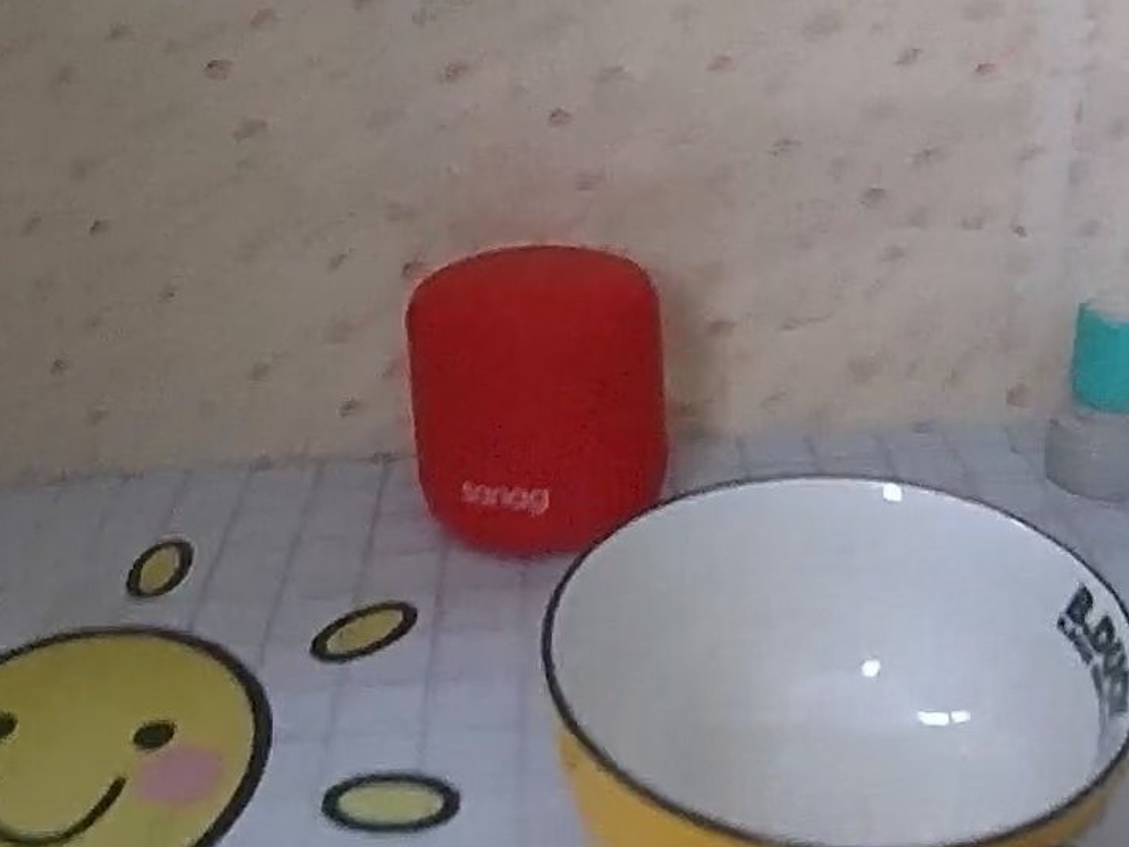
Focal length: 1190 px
- how wide the red cylindrical speaker at (x=533, y=395) is? I need it in cm. Round it.
- 8 centimetres
- Distance of the red cylindrical speaker at (x=533, y=395) from the lens? I need it in cm. Round it.
- 33 centimetres
